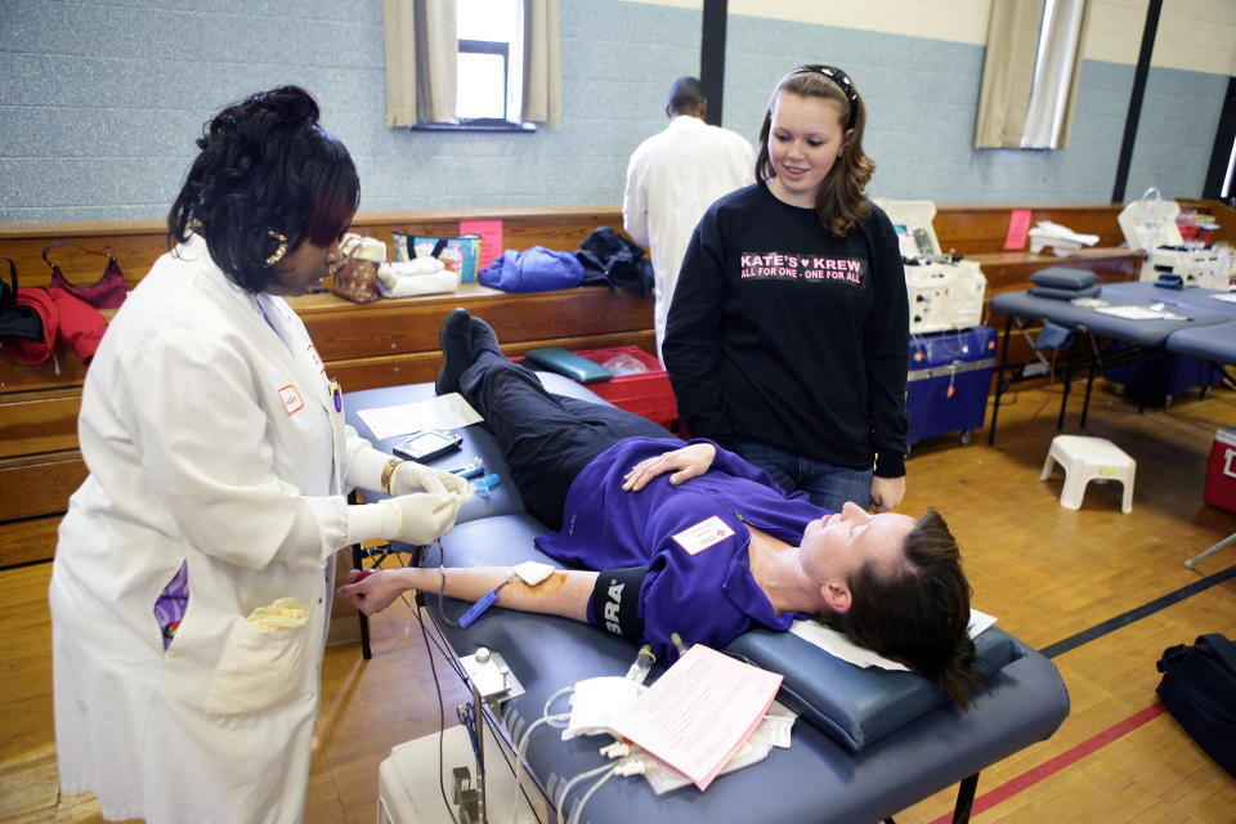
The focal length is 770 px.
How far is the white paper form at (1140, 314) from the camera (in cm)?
339.8
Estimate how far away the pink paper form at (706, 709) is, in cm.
110.6
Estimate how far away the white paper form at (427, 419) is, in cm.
225.0
